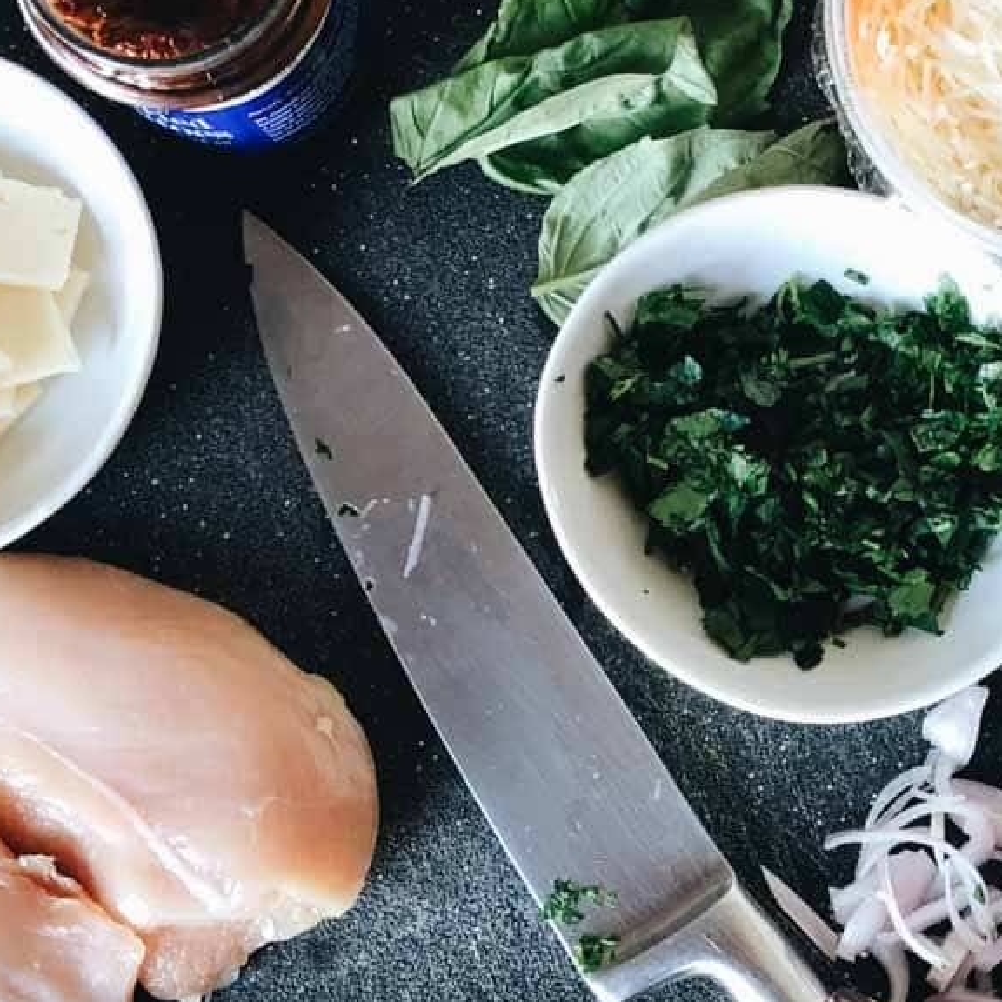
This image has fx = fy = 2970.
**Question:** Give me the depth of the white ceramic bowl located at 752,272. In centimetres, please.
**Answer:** The white ceramic bowl located at 752,272 sits about 66.9 centimetres away.

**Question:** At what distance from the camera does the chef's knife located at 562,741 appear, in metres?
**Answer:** Maybe 0.701 metres.

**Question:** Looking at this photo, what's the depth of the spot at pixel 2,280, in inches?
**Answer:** About 25.3 inches.

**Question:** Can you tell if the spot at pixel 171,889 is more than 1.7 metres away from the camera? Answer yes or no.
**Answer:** no

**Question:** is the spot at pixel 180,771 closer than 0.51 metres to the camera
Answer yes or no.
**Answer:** no

